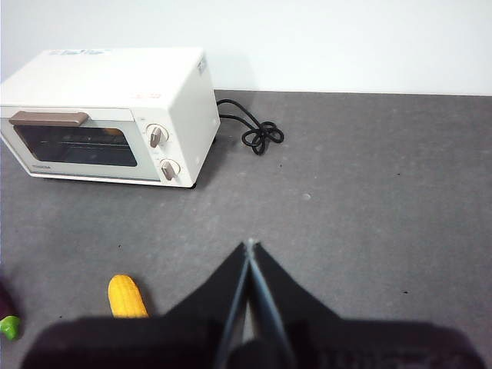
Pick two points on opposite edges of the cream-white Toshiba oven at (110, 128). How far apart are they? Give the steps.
Actual size ≈ 27.1 cm
Endpoints: (110, 49), (110, 181)
Apparent size = 181 − 49 = 132 px
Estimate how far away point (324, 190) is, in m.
0.660
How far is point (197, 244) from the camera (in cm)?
59.8
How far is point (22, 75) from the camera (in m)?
0.670
